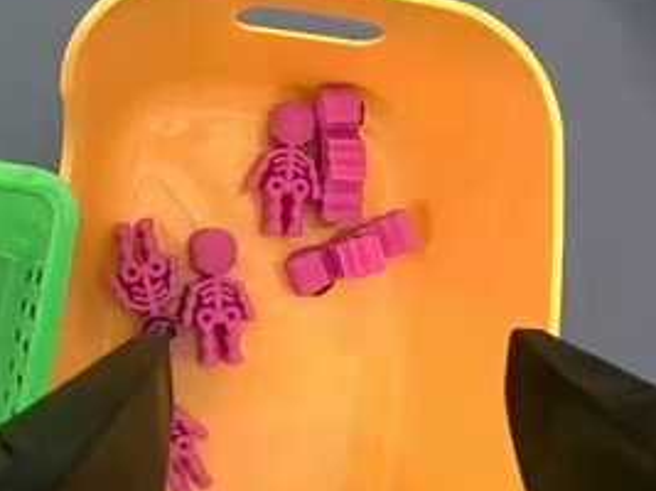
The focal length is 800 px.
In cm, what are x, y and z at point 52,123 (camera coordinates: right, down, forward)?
(-7.0, -3.1, 19.9)

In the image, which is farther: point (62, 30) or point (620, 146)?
point (620, 146)

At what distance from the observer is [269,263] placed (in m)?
0.209

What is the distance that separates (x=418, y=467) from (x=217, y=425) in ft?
0.173

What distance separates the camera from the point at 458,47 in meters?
0.177

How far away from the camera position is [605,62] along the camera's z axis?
0.245 metres

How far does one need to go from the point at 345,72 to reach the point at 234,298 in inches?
2.45

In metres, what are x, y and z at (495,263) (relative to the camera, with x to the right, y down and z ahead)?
(0.038, 0.004, 0.190)

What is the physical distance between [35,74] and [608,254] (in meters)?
0.168

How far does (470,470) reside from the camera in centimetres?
18.9

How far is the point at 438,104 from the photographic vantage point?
0.197 meters

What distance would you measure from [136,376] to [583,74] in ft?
0.635

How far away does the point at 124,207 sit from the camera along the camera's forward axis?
0.199 metres

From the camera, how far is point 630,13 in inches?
9.78

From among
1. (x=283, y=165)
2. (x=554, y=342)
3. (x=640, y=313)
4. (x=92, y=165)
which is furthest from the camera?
(x=640, y=313)

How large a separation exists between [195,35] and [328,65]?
36mm

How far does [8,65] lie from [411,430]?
0.458 ft

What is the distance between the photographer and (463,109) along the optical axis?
0.192 meters

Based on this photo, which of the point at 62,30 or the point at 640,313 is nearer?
the point at 62,30

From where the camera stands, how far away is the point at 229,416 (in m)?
0.204

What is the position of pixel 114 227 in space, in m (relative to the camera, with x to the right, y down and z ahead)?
(-0.054, -0.005, 0.197)

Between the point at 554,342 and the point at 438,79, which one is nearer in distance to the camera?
the point at 554,342

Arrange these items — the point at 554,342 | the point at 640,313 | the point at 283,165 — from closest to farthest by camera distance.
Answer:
1. the point at 554,342
2. the point at 283,165
3. the point at 640,313
